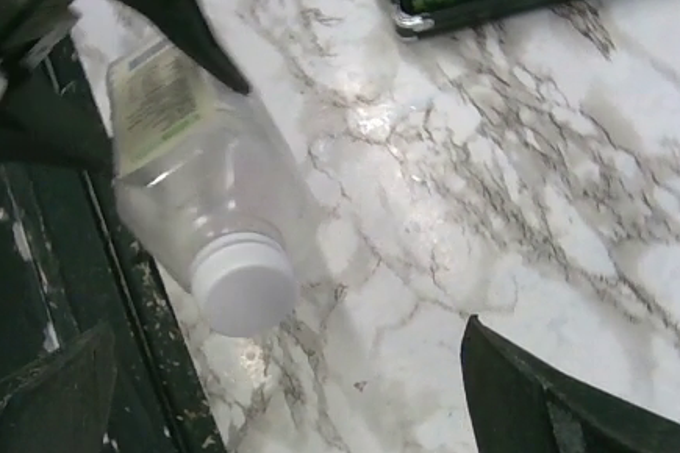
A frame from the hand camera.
My fingers vs the bottle: how far apart, left to right?
(1) right: 35 mm (2) left: 35 mm
2

Is the white cap within a radius of 100 mm around the gripper fingertips?
(1) No (2) Yes
2

Ignoring left-right and up-down, how far ahead of the fingers along the gripper's pointing direction is the bottle?
(1) 102 mm (2) 54 mm (3) 28 mm (4) 15 mm
1

